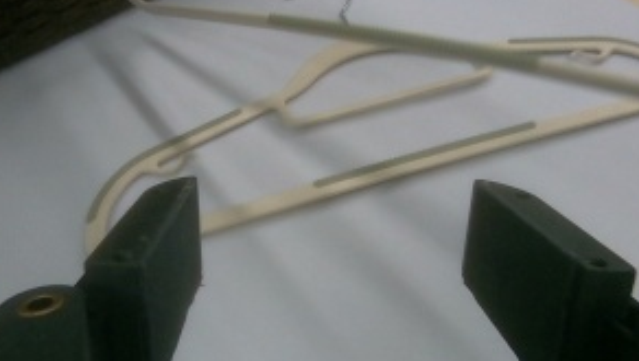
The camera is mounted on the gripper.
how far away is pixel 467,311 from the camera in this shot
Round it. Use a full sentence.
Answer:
The picture puts pixel 467,311 at a depth of 25 cm.
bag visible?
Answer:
No
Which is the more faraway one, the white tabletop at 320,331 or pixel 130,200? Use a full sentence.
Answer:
Seen from the camera, of the white tabletop at 320,331 and pixel 130,200 the further one is pixel 130,200.
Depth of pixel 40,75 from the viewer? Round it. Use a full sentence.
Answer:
The scene depth at pixel 40,75 is 33 cm.
